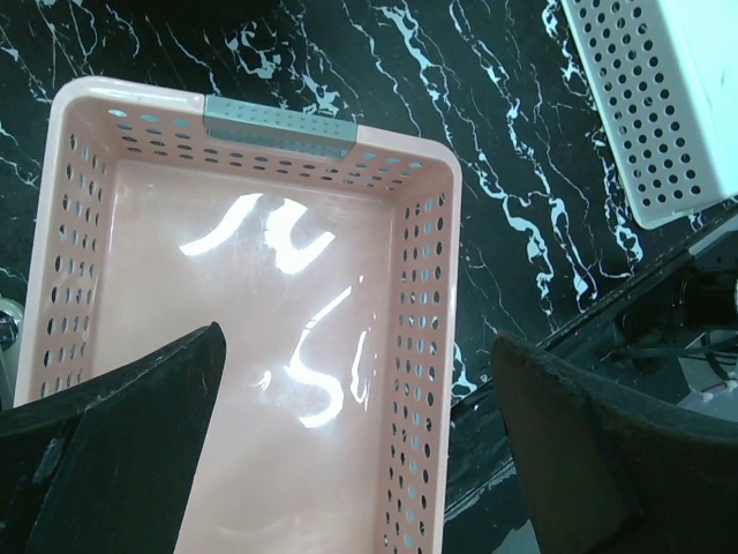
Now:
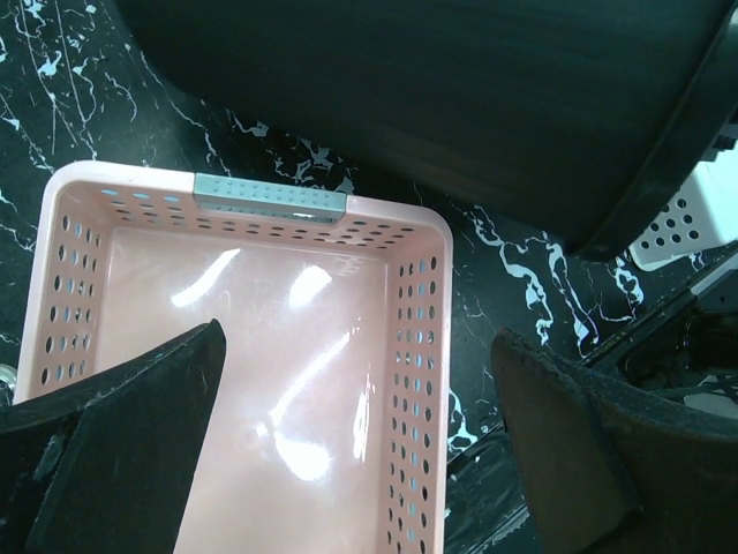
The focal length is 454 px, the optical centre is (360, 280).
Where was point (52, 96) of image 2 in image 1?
[51, 27]
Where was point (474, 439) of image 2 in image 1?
[473, 387]
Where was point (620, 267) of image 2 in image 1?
[621, 224]
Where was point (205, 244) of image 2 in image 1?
[211, 181]
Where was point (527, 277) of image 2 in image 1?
[529, 231]
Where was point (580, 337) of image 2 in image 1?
[579, 292]
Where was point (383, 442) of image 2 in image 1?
[386, 384]
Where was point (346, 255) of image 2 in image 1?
[352, 197]
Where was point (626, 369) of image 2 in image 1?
[623, 325]
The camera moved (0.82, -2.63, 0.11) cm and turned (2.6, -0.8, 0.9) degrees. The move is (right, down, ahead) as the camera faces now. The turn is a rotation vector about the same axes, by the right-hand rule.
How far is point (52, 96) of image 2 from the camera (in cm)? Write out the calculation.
Match in image 1: (51, 27)
Lens distortion: small
Corrected for the turn = (51, 27) rotated by (-2.6, 0.8, -0.9) degrees = (64, 60)
Disparity in y = 60 - 96 = -36 px
Pixels from centre = 60 - 280 = -220 px
Depth = (focal length * move down - pixels from centre * move ahead) / disparity = (454 * (-2.63) - (-220) * 0.11) / (-36) = (-1194.02 - (-24.2)) / (-36) = -1169.82 / (-36) = 32.5 cm
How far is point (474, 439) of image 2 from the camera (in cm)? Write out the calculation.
Match in image 1: (473, 387)
Lens distortion: small
Corrected for the turn = (473, 387) rotated by (-2.6, 0.8, -0.9) degrees = (483, 408)
Disparity in y = 408 - 439 = -31 px
Pixels from centre = 408 - 280 = 128 px
Depth = (focal length * move down - pixels from centre * move ahead) / disparity = (454 * (-2.63) - 128 * 0.11) / (-31) = (-1194.02 - 14.08) / (-31) = -1208.1 / (-31) = 39.0 cm
